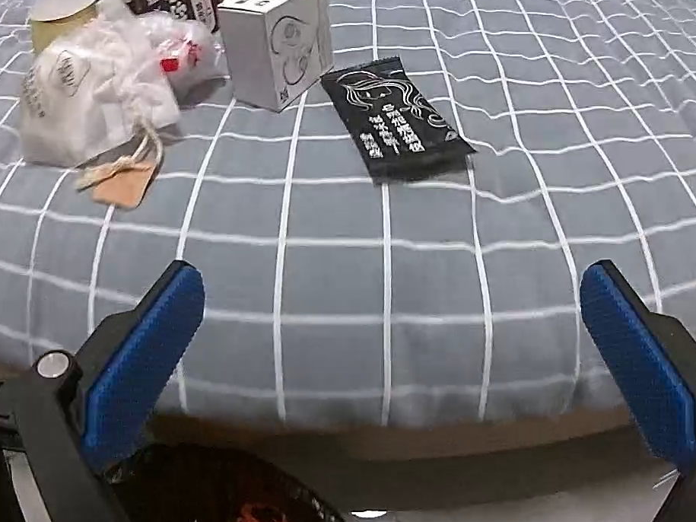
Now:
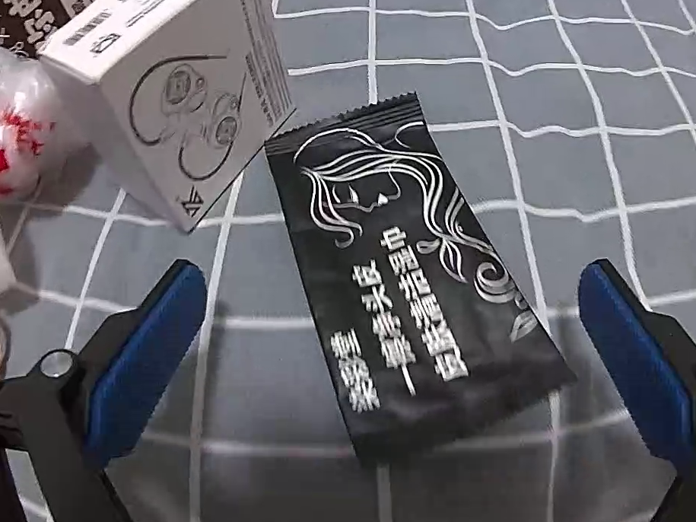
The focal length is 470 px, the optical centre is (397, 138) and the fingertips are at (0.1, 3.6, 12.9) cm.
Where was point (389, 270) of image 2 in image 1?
[387, 118]
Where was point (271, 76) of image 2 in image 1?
[325, 43]
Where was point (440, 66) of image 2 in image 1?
[412, 50]
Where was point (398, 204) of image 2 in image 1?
[390, 96]
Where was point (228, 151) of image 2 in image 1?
[302, 76]
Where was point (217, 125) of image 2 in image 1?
[300, 58]
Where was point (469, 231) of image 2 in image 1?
[425, 105]
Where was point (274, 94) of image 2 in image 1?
[325, 54]
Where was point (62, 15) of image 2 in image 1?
[191, 8]
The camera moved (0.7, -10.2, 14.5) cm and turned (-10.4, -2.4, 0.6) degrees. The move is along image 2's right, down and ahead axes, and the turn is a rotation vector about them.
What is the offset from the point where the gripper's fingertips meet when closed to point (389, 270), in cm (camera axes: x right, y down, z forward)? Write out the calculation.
Match in image 1: (387, 118)
Lens distortion: small
With the camera's turn undone = (387, 118) rotated by (10.4, 2.4, -0.6) degrees = (406, 31)
Disparity in y = 31 − 270 = -239 px
Pixels from centre = 31 − 138 = -107 px
Depth = (focal length × move down − pixels from centre × move ahead) ÷ disparity = (470 × (-10.2) − (-107) × 14.5) ÷ (-239) = (-4794 − (-1551.5)) ÷ (-239) = -3242.5 ÷ (-239) = 13.6 cm
Right of the camera = (x − centre x) × depth ÷ focal length = (389 − 397) × 13.6 ÷ 470 = -0.2 cm
Down from the camera = (y − centre y) × depth ÷ focal length = (270 − 138) × 13.6 ÷ 470 = 3.8 cm
From the fingertips = (right, down, depth) − fingertips = (-0.2, 3.8, 13.6) − (0.1, 3.6, 12.9) = (-0.3, 0.2, 0.7) cm
Would closing now pinch that exact spot? maybe
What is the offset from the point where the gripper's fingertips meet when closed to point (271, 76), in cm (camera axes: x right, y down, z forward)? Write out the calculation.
Match in image 1: (325, 43)
Lens distortion: small
With the camera's turn undone = (325, 43) rotated by (10.4, 2.4, -0.6) degrees = (340, -49)
Disparity in y = -49 − 76 = -125 px
Pixels from centre = -49 − 138 = -187 px
Depth = (focal length × move down − pixels from centre × move ahead) ÷ disparity = (470 × (-10.2) − (-187) × 14.5) ÷ (-125) = (-4794 − (-2711.5)) ÷ (-125) = -2082.5 ÷ (-125) = 16.7 cm
Right of the camera ≈ -4.6 cm
Down from the camera ≈ -2.3 cm
From the fingertips = (right, down, depth) − fingertips = (-4.6, -2.3, 16.7) − (0.1, 3.6, 12.9) = (-4.7, -5.9, 3.8) cm
Would closing now pinch that exact spot? no
